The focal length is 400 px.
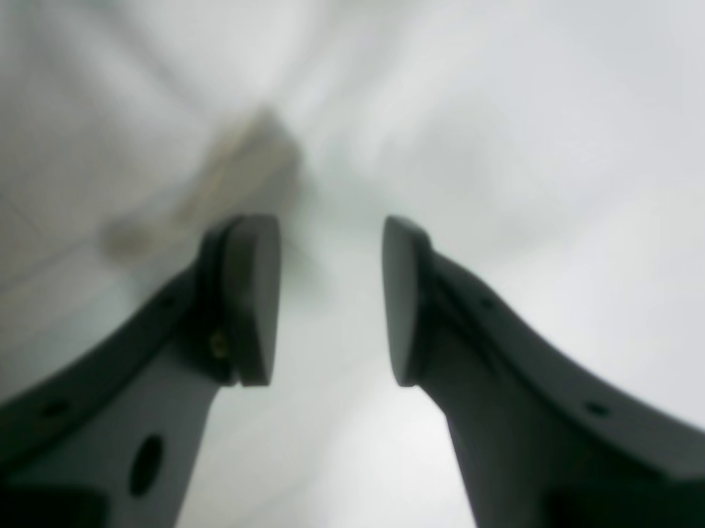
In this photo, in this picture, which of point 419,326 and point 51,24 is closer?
point 419,326

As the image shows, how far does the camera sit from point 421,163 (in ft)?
0.524

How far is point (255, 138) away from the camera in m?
0.153

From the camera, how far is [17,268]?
0.482ft

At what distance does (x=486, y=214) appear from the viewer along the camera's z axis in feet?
0.537

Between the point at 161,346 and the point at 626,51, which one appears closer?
the point at 161,346

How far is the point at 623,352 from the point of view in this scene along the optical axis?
175 mm

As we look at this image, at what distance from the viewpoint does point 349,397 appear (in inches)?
6.48

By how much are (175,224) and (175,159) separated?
25mm

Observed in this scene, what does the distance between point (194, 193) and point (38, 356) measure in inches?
3.52

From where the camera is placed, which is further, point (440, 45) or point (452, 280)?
point (440, 45)

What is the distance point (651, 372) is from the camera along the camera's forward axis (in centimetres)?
17.7

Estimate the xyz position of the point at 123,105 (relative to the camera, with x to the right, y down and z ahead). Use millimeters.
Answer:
(-87, -60, 147)

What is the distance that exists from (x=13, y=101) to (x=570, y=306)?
9.15 inches

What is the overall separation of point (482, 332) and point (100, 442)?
62mm

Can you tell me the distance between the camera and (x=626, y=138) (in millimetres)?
168

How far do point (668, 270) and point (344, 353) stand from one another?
138 millimetres

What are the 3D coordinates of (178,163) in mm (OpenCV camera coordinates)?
(-67, -39, 150)

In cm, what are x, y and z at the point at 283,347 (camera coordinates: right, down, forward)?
(-2.8, 3.3, 16.0)

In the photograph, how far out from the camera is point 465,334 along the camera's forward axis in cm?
7.6
